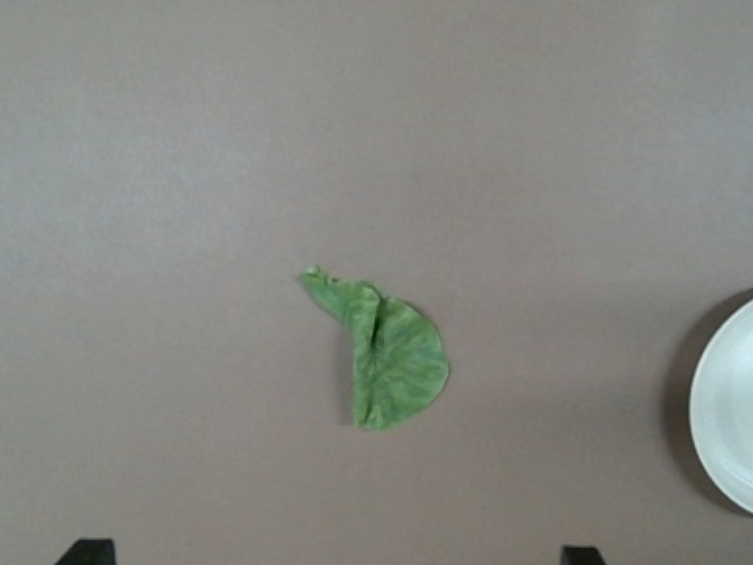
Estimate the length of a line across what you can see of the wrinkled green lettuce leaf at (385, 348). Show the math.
Actual size ≈ 11.8 cm
Opposite edges: (360, 282), (411, 417)
Apparent size = sqrt((411 - 360)^2 + (417 - 282)^2) = 144 px
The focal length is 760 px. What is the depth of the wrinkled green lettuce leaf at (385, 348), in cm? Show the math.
Distance = focal length * actual size / apparent size = 760 * 11.8 / 144 = 62.3 cm
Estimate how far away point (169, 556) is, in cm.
63.4
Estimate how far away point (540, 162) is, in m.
0.608
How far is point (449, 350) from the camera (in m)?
0.620
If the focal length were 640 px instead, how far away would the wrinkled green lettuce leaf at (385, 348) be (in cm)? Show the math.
Distance = focal length * actual size / apparent size = 640 * 11.8 / 144 = 52.4 cm
